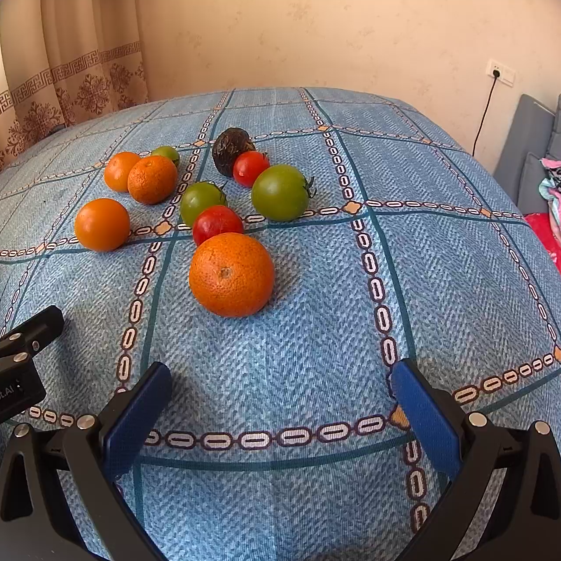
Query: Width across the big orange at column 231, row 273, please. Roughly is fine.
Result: 4 cm.
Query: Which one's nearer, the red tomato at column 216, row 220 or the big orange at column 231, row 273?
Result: The big orange.
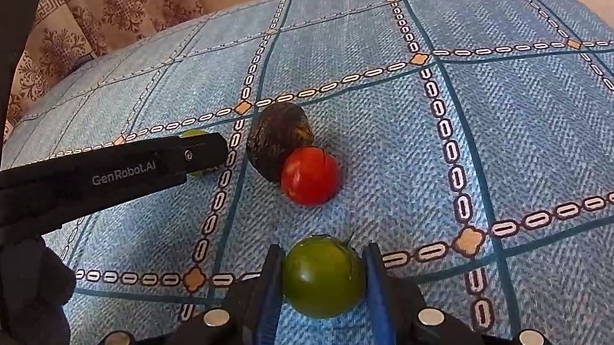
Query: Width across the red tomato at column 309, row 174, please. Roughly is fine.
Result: 3 cm.
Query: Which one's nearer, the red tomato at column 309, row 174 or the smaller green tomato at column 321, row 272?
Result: The smaller green tomato.
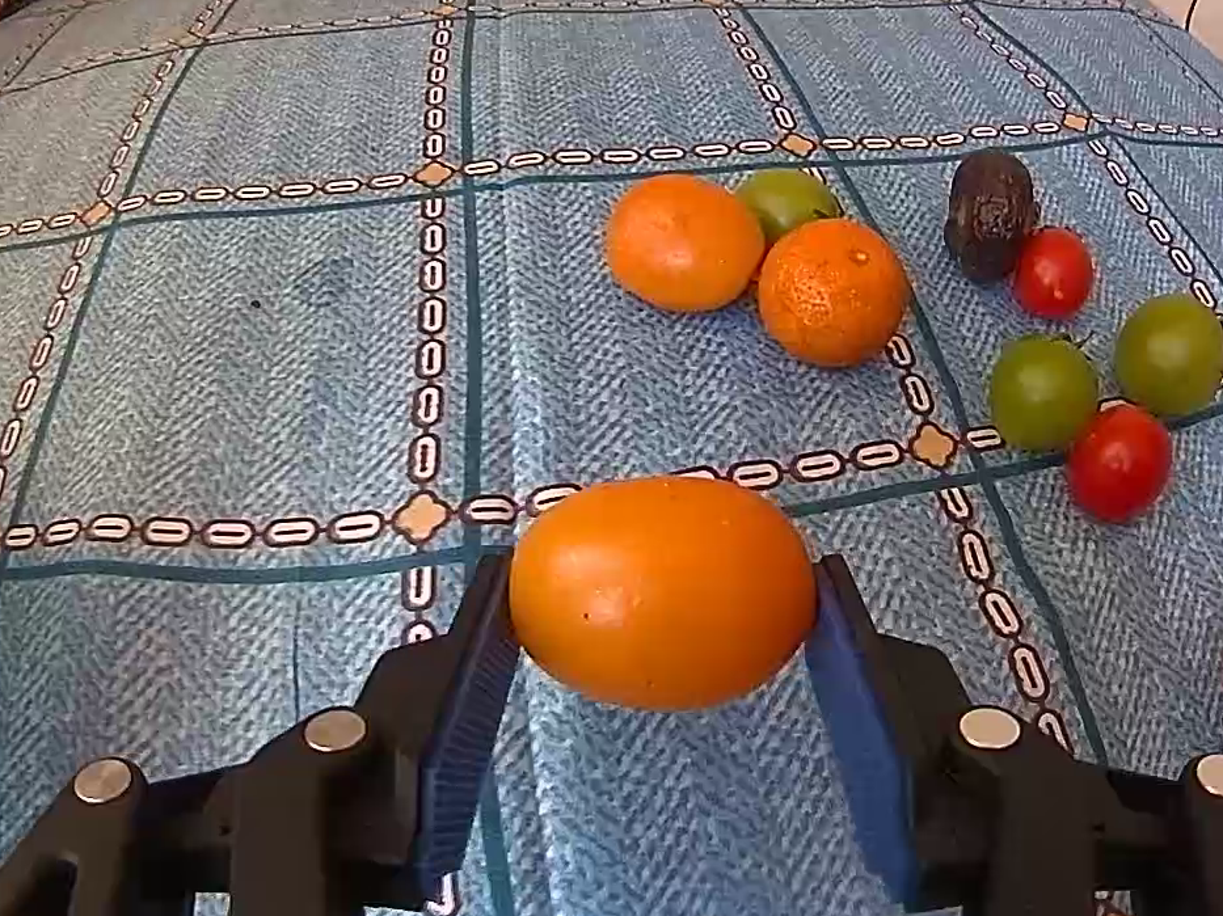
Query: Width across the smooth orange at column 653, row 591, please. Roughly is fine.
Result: 4 cm.
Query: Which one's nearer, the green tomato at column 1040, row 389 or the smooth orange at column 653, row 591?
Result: The smooth orange.
